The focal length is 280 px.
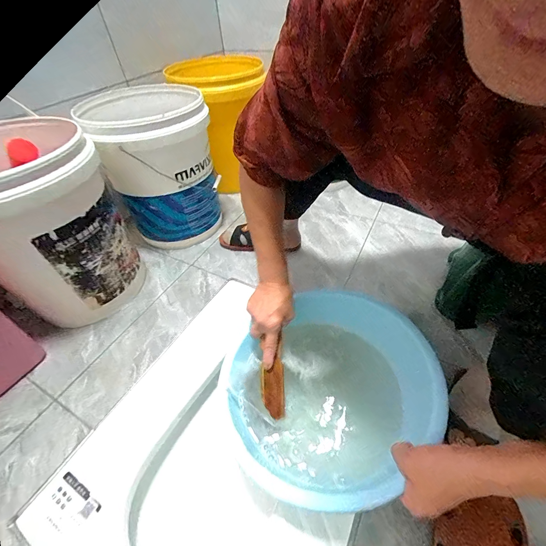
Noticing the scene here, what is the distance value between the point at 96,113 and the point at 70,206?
0.325 m

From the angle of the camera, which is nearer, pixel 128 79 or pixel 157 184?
pixel 157 184

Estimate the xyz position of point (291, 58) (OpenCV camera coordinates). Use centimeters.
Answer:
(1.6, -18.8, 24.1)

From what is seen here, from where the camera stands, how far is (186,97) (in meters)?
0.701

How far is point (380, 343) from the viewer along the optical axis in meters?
0.493

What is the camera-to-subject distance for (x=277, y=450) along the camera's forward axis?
415 mm

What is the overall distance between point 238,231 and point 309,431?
21.03 inches

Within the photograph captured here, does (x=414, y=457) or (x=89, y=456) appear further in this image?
(x=89, y=456)

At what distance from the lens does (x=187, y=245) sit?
80.2cm

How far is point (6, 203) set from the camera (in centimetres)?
39.6

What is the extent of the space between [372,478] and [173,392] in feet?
1.201

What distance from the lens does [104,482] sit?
0.431 metres

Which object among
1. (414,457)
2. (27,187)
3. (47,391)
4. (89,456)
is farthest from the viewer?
(47,391)

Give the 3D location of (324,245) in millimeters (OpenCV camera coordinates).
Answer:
(150, -79, 797)

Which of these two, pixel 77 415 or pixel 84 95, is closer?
pixel 77 415

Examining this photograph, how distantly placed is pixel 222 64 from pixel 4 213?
0.738 metres

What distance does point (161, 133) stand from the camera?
0.566m

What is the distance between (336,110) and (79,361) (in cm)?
63.8

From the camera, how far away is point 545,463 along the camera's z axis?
24.9cm

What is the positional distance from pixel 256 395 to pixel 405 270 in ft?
1.609

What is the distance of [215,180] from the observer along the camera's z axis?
2.492ft

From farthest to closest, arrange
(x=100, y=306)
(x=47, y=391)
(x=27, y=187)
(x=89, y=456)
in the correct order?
1. (x=100, y=306)
2. (x=47, y=391)
3. (x=89, y=456)
4. (x=27, y=187)

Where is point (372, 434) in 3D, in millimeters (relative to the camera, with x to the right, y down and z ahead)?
(151, 245, 419)
